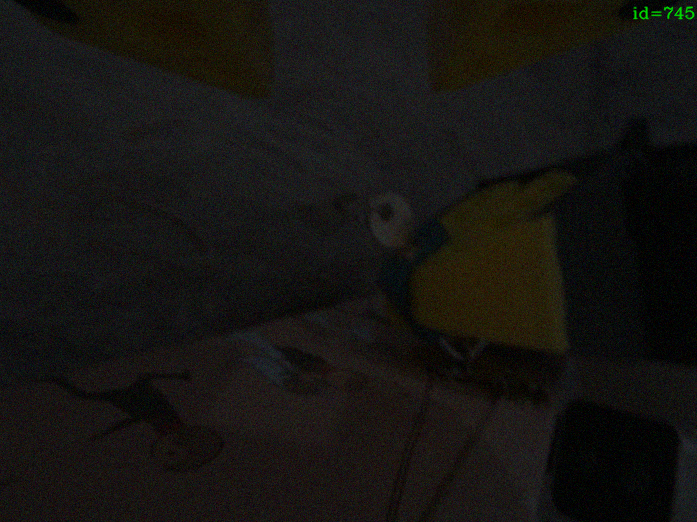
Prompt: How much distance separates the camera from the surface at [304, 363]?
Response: 11.9 centimeters

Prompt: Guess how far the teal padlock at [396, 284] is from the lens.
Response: 12.4 centimeters

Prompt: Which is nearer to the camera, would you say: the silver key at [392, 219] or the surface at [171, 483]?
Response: the surface at [171, 483]

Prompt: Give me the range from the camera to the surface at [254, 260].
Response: 21.4 centimeters

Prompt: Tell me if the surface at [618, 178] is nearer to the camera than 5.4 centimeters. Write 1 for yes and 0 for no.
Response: 0

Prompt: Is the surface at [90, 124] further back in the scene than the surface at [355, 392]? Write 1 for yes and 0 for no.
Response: 1

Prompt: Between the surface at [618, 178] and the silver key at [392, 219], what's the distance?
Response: 6.6 centimeters

